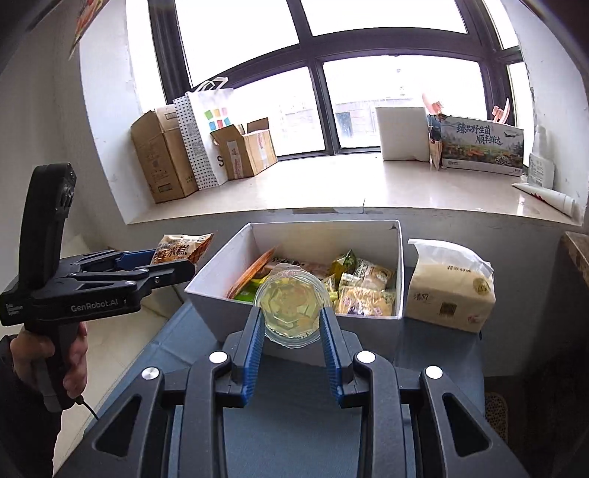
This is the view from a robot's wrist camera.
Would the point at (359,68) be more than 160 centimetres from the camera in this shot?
Nope

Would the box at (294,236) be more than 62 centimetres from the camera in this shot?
Nope

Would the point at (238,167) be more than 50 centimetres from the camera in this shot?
Yep

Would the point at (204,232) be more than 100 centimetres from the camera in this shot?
Nope

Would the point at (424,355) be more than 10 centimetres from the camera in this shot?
Yep

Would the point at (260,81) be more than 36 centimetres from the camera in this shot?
Yep

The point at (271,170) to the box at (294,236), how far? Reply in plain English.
approx 48.7 centimetres

